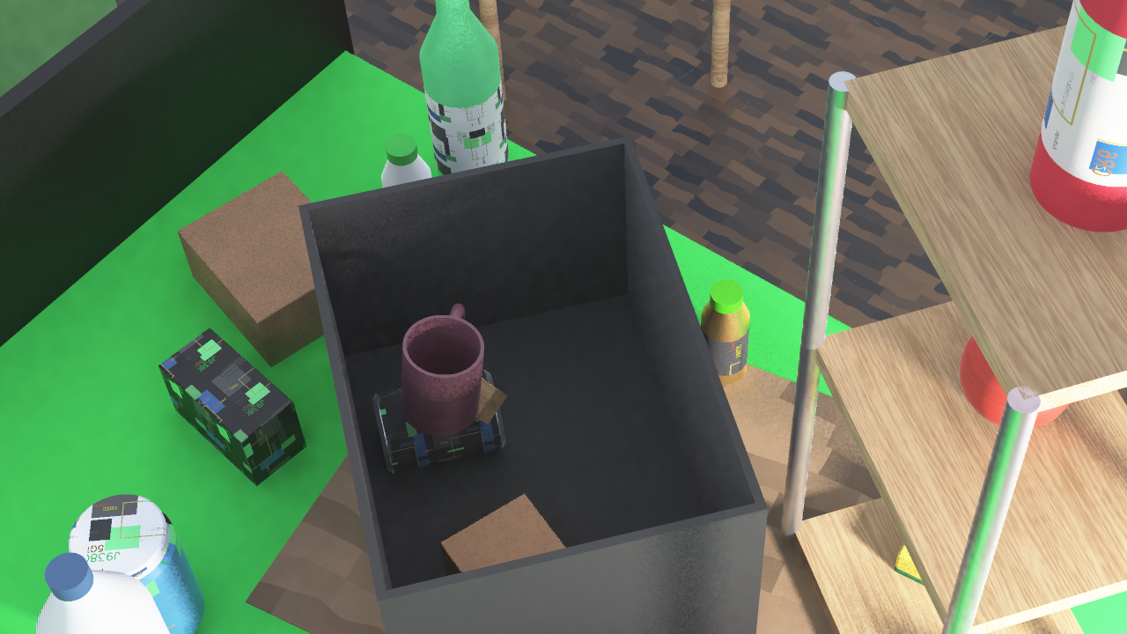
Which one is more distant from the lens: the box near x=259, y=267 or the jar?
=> the box
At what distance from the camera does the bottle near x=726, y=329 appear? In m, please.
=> 1.58 meters
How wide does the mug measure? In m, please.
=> 0.07 meters
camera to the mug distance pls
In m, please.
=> 1.51 meters
